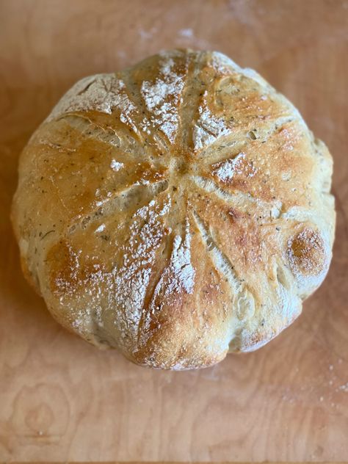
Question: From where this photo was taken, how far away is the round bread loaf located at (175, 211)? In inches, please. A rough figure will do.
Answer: 21 inches

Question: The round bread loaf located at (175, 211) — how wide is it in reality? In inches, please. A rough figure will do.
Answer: 9 inches

